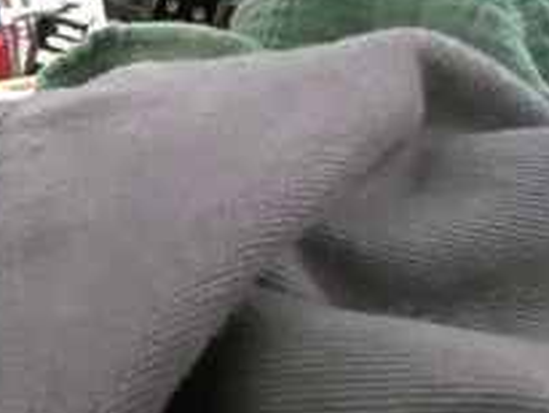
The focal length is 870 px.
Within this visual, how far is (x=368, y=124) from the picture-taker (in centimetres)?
8.5

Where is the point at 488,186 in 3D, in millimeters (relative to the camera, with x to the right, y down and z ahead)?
(20, -2, 87)

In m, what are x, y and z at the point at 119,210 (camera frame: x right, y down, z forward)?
(-0.014, 0.000, 0.076)

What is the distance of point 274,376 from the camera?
0.070 metres

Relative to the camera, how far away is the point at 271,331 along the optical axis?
0.072 m

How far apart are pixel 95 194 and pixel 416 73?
0.120ft

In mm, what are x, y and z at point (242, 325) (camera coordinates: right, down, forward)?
(-3, 10, 73)

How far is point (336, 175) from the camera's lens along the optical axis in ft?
0.261

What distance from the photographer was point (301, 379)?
6.9 cm

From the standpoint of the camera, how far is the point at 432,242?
0.271 ft

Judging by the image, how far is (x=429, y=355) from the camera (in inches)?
2.71

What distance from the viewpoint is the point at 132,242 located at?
0.073 m

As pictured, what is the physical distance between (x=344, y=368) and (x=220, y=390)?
1.0cm

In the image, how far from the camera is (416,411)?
66 mm
